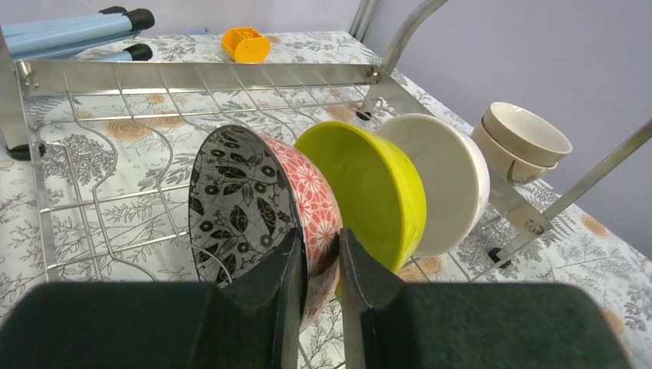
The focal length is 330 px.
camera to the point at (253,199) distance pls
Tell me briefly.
Roughly 20.1 cm from the viewpoint.
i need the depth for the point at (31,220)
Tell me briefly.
Somewhere near 23.5 cm.
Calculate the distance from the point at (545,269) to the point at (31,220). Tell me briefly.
About 49.4 cm, straight-line.
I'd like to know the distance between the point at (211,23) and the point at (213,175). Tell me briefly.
Estimated: 41.4 cm.
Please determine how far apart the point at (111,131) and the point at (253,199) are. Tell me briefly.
About 20.8 cm apart.
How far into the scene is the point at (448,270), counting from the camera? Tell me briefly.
33.1 cm.
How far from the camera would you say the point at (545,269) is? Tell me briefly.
Maybe 38.1 cm.
